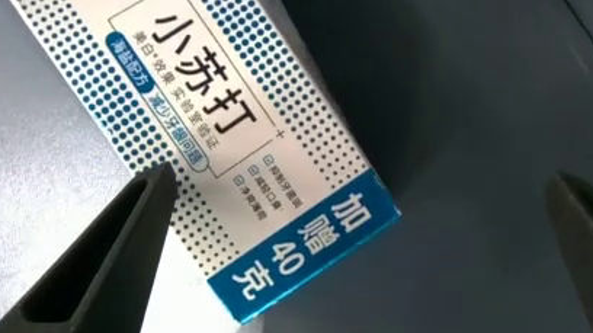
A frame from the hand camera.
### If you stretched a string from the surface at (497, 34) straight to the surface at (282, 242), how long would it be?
It's about 11.4cm.

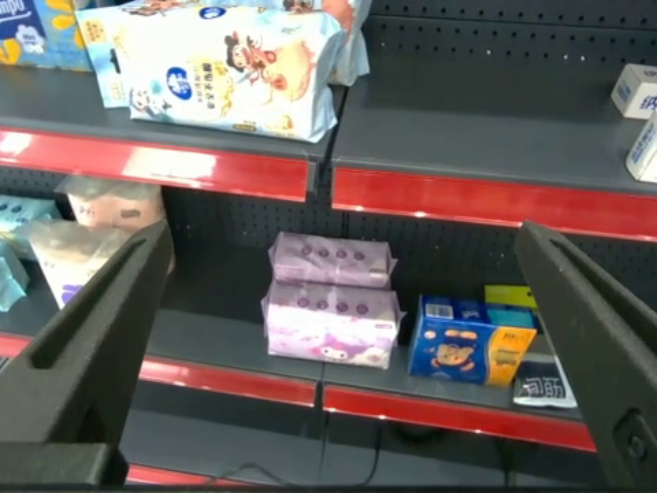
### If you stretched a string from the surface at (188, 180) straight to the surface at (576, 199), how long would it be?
It's about 36.4cm.

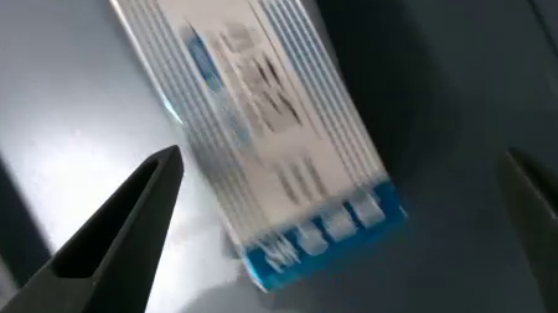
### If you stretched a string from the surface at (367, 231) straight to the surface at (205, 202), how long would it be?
It's about 7.2cm.

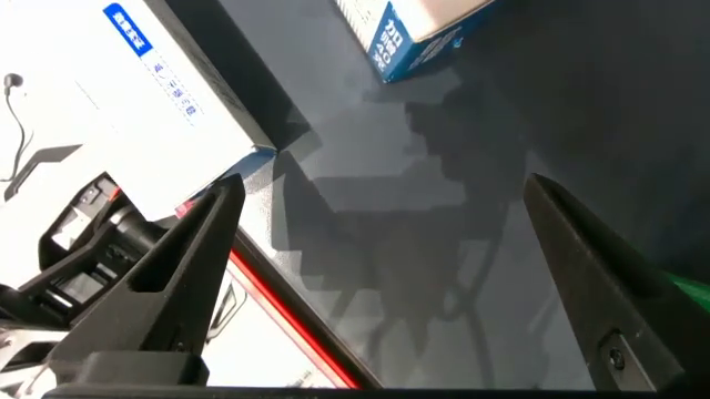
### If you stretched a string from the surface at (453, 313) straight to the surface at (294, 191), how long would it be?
It's about 10.2cm.

